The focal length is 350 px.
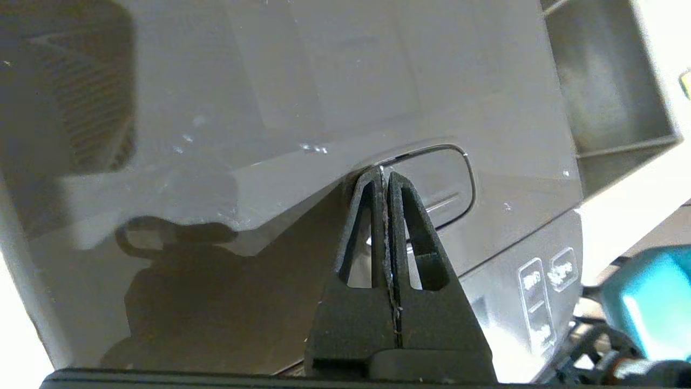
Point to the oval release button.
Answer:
(437, 183)

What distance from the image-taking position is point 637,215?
0.555 meters

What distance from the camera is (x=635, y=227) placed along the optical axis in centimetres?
54.8

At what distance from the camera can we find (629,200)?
55.0cm
